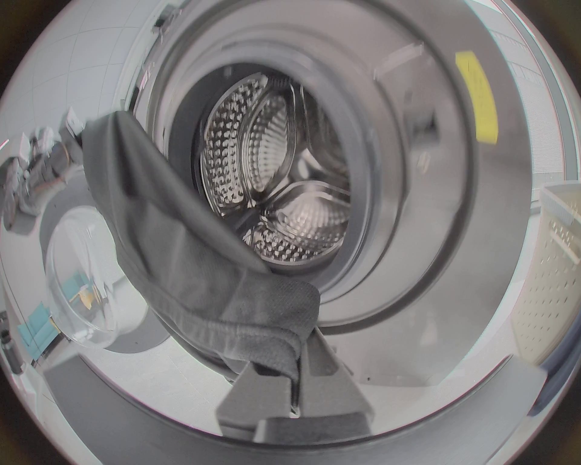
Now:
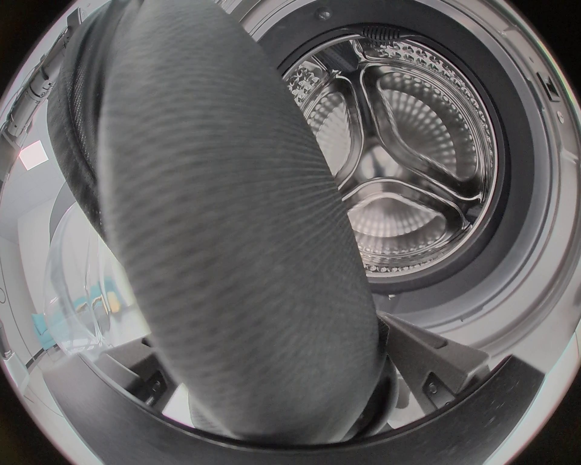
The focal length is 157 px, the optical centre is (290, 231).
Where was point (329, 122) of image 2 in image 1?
[272, 126]
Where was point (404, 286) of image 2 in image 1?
[296, 271]
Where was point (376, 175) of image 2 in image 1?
[309, 176]
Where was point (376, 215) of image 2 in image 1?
[309, 209]
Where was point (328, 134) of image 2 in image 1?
[271, 136]
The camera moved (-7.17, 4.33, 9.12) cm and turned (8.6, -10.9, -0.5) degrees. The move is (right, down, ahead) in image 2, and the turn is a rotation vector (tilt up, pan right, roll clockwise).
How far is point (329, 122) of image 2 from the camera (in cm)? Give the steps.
In image 1: (272, 126)
Lens distortion: too large to triangulate
Depth by eye ≈ 35.4 cm
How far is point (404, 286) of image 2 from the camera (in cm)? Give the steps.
In image 1: (296, 271)
Lens distortion: too large to triangulate
Depth by eye ≈ 14.7 cm
